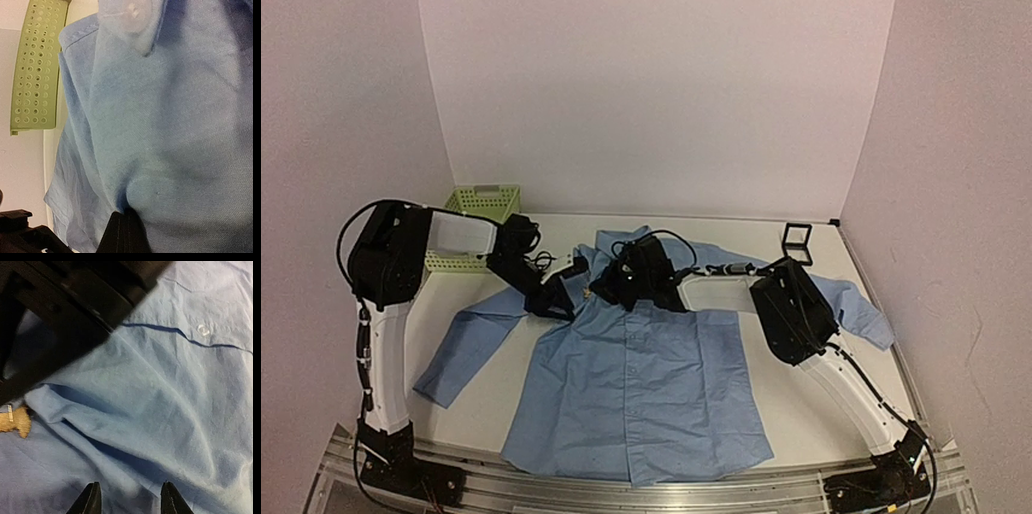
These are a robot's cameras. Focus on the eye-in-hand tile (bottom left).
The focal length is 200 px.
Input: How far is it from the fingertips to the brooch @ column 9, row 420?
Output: ~8.1cm
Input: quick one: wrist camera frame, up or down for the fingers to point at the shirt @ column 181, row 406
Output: Up
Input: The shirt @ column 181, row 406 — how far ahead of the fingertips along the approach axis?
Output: ~4.5cm
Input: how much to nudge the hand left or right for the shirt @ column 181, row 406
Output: Right by 3.3cm
